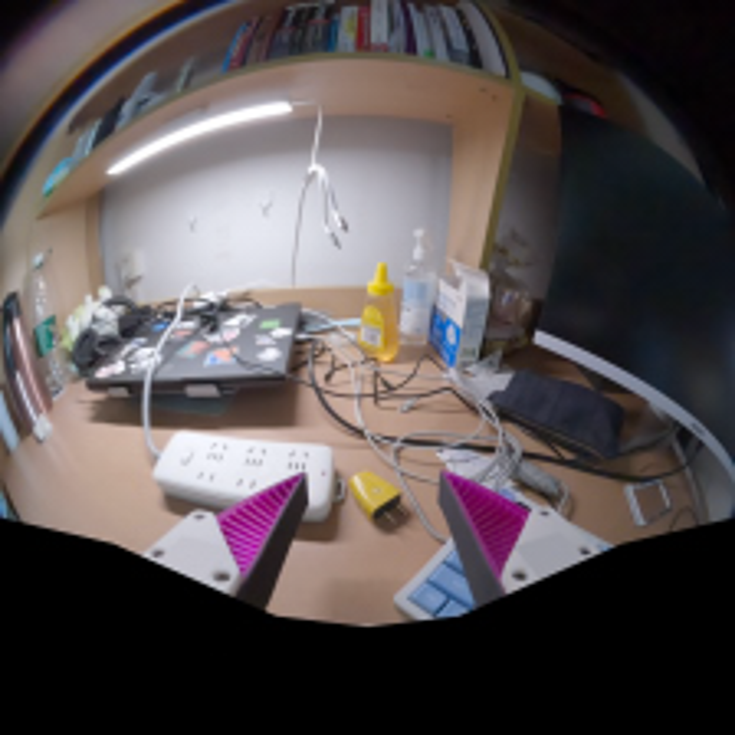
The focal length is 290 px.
spatial distance the surface at (569, 323) to the surface at (267, 365) = 14 in
estimated 3D distance, the surface at (310, 562) to the surface at (382, 264) = 15 in
the surface at (273, 342) depth (from camera) = 15 in
the surface at (382, 264) distance to camera = 16 in
the surface at (559, 365) depth = 18 in
the surface at (273, 342) to the surface at (559, 365) straight line = 20 in
farther object (the surface at (313, 303) | the surface at (267, 365)) = the surface at (313, 303)
